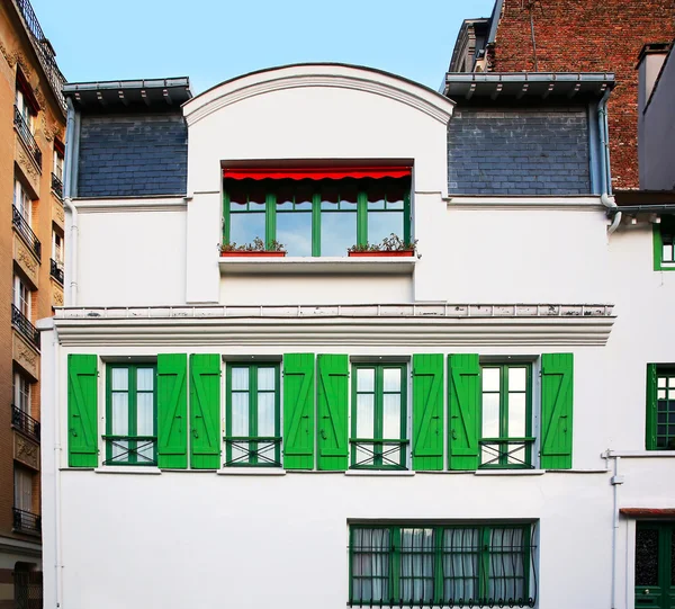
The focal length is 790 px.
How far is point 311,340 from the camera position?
14.0 m

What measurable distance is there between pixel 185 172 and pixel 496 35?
15.4 meters

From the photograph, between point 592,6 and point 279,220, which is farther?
point 592,6

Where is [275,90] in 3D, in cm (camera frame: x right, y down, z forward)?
(-117, -399, 1470)

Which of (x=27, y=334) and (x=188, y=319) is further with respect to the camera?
(x=27, y=334)

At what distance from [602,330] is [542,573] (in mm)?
4357

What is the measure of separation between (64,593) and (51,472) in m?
2.13

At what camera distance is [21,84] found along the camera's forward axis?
26.0 metres

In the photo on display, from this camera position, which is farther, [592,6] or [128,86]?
[592,6]

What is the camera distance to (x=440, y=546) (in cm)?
1395

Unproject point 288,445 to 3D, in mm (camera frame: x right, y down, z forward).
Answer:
(-856, 2459, 13758)

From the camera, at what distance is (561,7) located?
26.5 metres

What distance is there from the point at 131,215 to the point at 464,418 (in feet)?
23.4

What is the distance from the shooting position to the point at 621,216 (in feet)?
47.0

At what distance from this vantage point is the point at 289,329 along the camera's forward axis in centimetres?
1390

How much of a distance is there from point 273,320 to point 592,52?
58.8ft

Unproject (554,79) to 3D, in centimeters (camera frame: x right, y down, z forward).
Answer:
(402, -418, 1461)

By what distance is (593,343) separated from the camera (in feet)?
45.8

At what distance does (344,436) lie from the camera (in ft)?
45.1

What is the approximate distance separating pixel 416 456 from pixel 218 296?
4565 millimetres

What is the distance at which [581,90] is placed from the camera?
48.7ft
